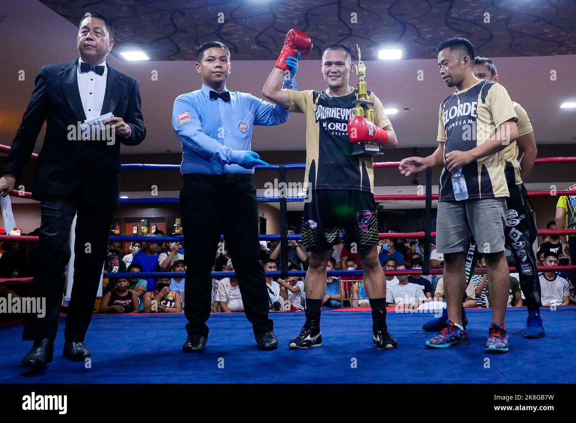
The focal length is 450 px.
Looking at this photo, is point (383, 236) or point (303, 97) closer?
point (303, 97)

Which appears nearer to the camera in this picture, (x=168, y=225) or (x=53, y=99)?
(x=53, y=99)

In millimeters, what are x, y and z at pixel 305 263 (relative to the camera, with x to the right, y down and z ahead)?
(166, 511, 4406)

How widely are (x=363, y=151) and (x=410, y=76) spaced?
3891 mm

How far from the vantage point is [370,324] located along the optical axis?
2334 millimetres

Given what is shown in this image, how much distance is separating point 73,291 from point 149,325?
0.79 m

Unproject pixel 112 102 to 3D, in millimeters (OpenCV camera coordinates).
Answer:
(-671, -416, 1732)

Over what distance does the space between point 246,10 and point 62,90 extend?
7.74ft

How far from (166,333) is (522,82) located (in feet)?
17.0

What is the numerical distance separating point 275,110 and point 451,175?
794mm

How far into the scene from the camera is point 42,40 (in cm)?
419

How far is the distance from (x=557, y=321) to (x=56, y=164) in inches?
95.5

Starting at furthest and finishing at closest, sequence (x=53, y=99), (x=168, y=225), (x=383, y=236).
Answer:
(x=168, y=225), (x=383, y=236), (x=53, y=99)

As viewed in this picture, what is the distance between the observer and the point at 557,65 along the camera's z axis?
4895mm

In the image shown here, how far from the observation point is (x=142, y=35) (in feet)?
13.4

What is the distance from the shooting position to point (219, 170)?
1852mm

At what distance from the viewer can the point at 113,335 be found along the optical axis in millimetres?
2133

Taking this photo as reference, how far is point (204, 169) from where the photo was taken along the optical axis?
1.85 meters

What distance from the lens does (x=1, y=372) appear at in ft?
4.66

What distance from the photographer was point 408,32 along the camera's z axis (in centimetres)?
406

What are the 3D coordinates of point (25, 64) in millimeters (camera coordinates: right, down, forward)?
(-2742, -1539, 4727)

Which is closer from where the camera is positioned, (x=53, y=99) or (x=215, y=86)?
(x=53, y=99)

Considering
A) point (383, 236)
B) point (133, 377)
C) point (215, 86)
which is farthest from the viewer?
point (383, 236)
